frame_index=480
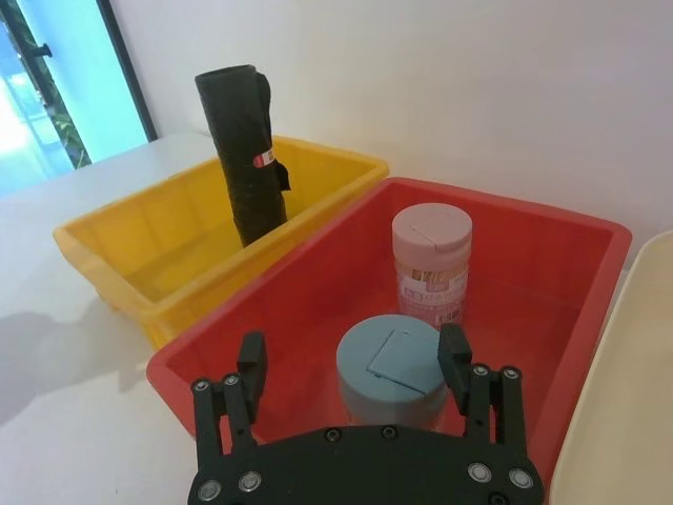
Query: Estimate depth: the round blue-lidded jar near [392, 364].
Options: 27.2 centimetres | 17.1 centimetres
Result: 17.1 centimetres
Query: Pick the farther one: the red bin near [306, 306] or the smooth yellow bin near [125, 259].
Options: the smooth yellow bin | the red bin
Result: the smooth yellow bin
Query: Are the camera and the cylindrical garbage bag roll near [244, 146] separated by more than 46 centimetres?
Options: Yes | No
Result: No
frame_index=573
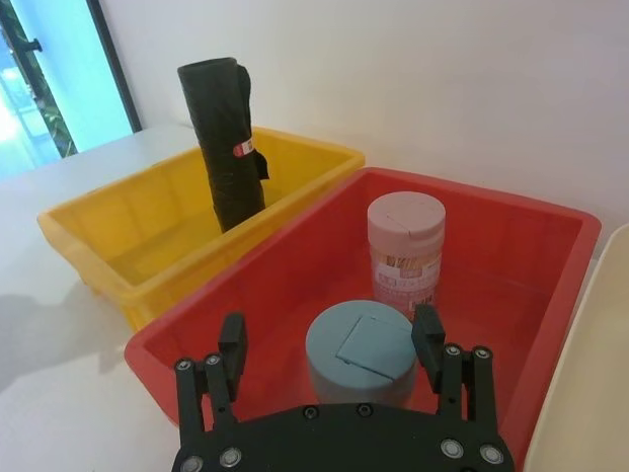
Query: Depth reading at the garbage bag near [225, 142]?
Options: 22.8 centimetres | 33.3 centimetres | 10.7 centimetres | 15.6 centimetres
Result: 33.3 centimetres
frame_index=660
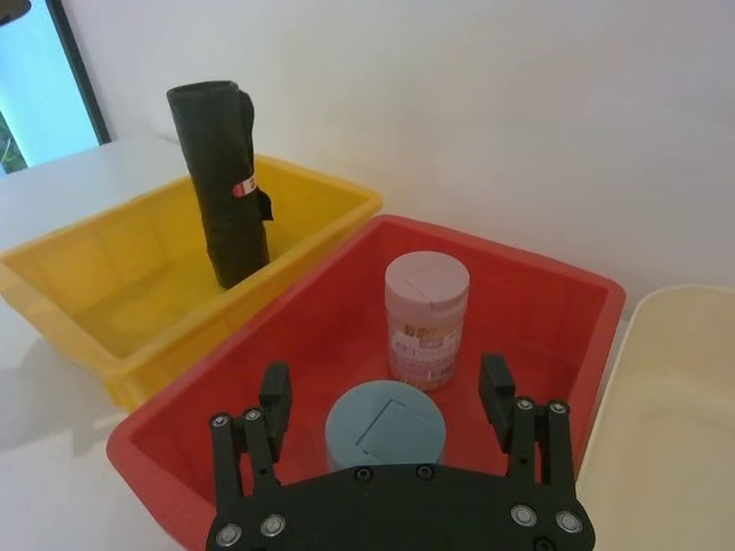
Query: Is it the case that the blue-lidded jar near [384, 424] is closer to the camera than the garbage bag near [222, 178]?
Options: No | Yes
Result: Yes
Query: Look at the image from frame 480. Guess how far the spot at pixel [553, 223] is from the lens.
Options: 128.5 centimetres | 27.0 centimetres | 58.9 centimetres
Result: 27.0 centimetres
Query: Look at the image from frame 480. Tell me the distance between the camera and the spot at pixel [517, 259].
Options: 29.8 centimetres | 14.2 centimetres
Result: 29.8 centimetres
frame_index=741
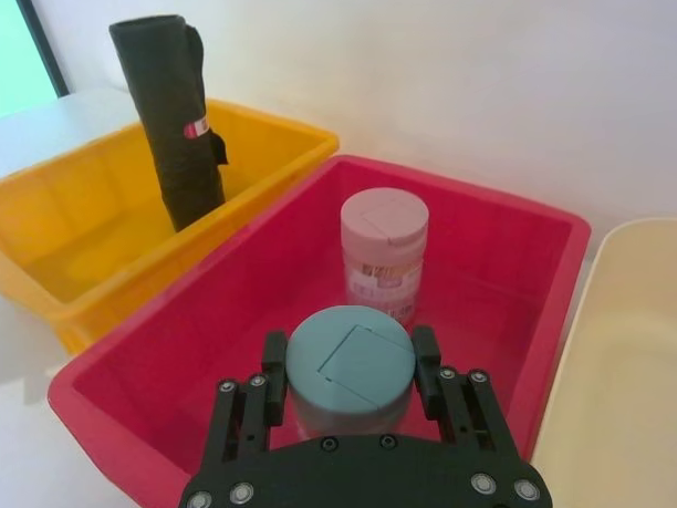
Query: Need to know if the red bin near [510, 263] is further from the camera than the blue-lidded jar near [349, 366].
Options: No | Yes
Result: Yes
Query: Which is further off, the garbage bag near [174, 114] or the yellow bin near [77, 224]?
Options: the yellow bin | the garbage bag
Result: the yellow bin
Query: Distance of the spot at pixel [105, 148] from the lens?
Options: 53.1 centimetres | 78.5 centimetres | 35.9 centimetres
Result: 35.9 centimetres
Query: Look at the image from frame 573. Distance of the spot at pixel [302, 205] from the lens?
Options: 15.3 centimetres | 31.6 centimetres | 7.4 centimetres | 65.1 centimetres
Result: 31.6 centimetres
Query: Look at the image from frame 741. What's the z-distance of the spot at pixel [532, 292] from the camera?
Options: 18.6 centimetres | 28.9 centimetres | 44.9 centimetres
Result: 28.9 centimetres
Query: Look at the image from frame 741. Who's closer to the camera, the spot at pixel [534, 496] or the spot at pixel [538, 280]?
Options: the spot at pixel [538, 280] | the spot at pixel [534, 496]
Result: the spot at pixel [534, 496]
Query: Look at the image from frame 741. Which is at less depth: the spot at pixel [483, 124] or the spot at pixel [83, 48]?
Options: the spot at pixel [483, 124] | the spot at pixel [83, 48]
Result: the spot at pixel [483, 124]
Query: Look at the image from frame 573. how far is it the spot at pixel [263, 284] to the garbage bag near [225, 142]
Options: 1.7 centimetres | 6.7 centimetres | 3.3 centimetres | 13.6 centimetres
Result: 13.6 centimetres
